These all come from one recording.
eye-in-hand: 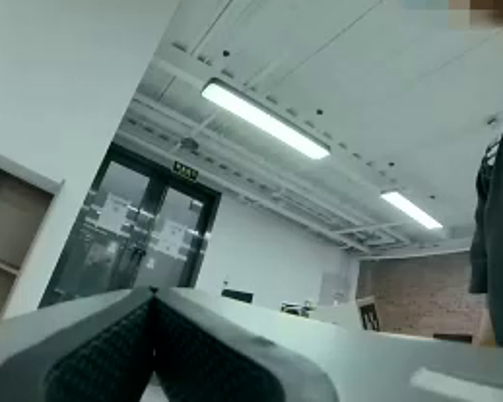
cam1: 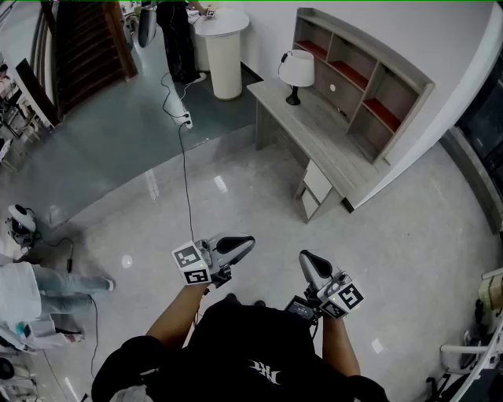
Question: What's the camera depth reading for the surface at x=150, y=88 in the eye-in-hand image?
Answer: 249 centimeters.

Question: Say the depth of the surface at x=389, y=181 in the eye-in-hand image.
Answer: 346 centimeters.

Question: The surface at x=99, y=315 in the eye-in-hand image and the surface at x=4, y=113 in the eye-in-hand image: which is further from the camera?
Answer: The surface at x=4, y=113 in the eye-in-hand image.

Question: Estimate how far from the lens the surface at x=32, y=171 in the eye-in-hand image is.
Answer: 74 centimeters.

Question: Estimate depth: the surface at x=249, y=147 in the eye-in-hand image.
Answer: 323 centimeters.

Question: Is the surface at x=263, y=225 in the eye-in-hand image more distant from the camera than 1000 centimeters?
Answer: No.

